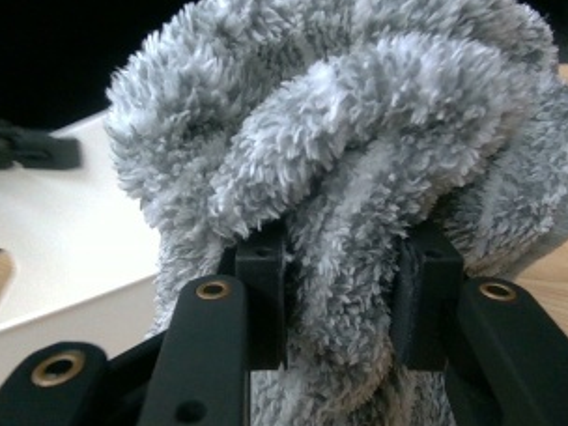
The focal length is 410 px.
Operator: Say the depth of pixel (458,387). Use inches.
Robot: 2.6 in.
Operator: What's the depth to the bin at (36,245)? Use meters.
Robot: 0.308 m.
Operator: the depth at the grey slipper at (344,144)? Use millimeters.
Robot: 76 mm.
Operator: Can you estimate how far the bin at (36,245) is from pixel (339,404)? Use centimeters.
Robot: 29.9 cm.
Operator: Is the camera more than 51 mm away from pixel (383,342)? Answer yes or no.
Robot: Yes.
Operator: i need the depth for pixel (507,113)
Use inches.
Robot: 3.0 in.
